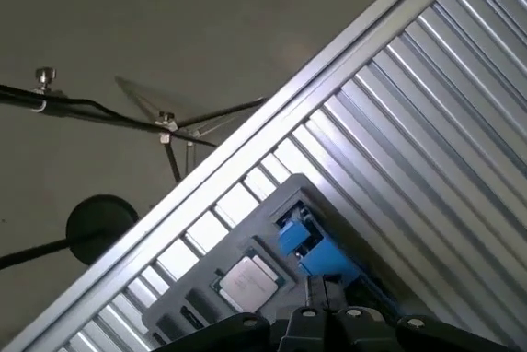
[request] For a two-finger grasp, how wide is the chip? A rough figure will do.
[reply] 44 mm
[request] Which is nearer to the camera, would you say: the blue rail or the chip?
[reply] the blue rail
